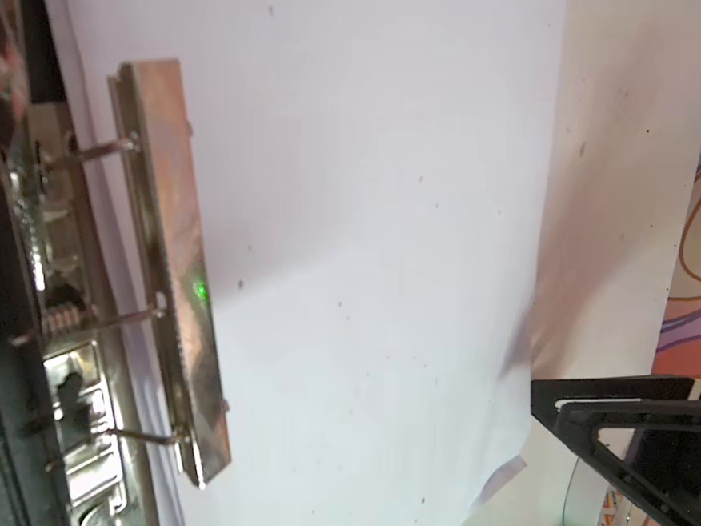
Prompt: whats closer to the camera the surface at column 378, row 515 or the surface at column 651, row 8
Response: surface at column 378, row 515

Prompt: whats closer to the camera the surface at column 324, row 375 or the surface at column 39, row 358
Response: surface at column 39, row 358

Prompt: whats closer to the camera the surface at column 613, row 18 or the surface at column 58, row 18
Response: surface at column 58, row 18

Prompt: Please report the distance between the lens and the surface at column 698, row 62. (in meters) Leave out the unit.
Response: 0.474

Prompt: For the log: distance between the surface at column 324, row 375 and the surface at column 651, row 8 (meters)? Leave out the unit.
Response: 0.304

Prompt: I want to know how far the surface at column 613, row 18 is from the surface at column 378, row 515. (in meters) Leave out the unit.
Response: 0.251

Prompt: Distance of the surface at column 58, row 18 relative to the surface at column 39, row 358 (meters)? Leave out the unit.
Response: 0.054

